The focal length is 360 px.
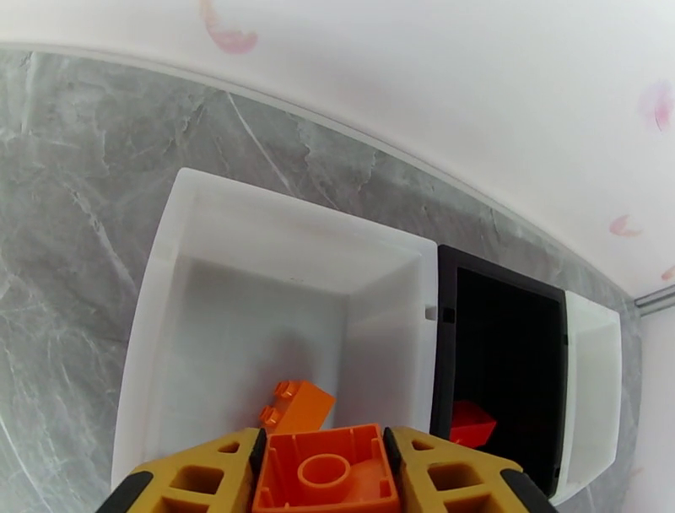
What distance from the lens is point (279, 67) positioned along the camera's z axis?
0.24 metres

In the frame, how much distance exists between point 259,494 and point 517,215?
0.37 m

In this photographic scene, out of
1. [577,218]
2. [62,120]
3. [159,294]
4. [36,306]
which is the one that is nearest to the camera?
[159,294]

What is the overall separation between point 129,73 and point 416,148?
0.26 m

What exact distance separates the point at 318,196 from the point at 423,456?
0.19 meters

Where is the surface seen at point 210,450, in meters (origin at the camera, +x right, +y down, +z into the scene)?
(-0.028, 0.044, 0.073)

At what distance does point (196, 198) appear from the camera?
12.6 cm

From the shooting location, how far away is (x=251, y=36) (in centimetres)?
21.6

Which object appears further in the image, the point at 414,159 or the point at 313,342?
the point at 414,159

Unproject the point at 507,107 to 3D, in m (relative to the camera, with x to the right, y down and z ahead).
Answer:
(0.145, -0.128, 0.232)

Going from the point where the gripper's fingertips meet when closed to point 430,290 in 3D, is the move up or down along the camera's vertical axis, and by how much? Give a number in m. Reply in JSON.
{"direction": "up", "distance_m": 0.038}

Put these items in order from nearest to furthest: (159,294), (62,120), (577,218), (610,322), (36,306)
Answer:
(159,294) < (36,306) < (62,120) < (610,322) < (577,218)

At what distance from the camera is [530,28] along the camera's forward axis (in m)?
0.16

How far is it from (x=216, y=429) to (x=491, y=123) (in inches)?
11.77

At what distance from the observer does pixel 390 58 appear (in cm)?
22.0

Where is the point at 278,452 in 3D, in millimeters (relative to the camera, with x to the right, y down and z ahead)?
(-13, 48, 82)

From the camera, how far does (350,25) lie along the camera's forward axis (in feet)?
0.65

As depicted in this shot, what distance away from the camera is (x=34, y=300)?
14.7 centimetres

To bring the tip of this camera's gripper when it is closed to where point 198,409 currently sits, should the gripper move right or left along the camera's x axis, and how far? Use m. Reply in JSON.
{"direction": "left", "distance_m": 0.072}

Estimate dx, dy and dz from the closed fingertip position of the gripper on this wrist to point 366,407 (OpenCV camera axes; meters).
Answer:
(0.018, 0.023, 0.079)

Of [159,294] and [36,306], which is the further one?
[36,306]

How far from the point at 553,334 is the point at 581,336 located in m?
0.13

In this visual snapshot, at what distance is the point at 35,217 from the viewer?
158 mm

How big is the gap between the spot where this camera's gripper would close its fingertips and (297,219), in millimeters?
86

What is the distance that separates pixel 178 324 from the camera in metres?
0.18

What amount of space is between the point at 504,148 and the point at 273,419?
0.28 metres
